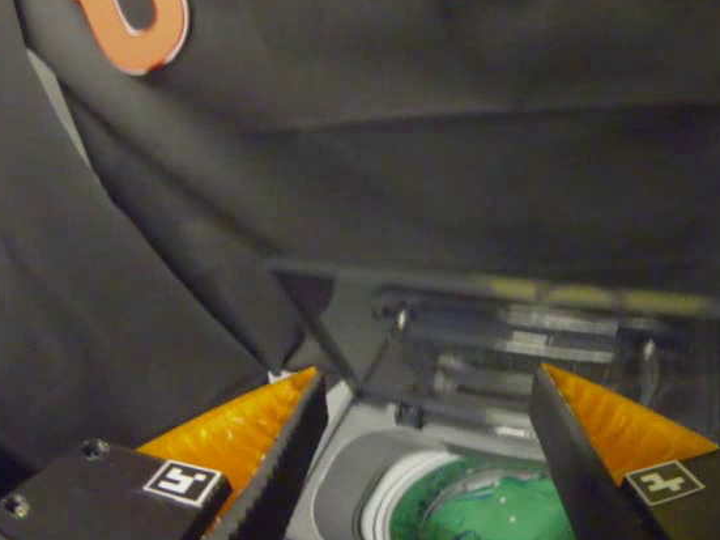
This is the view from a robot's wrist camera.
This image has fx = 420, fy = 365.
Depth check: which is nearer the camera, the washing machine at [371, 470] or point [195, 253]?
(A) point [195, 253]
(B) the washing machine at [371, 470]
B
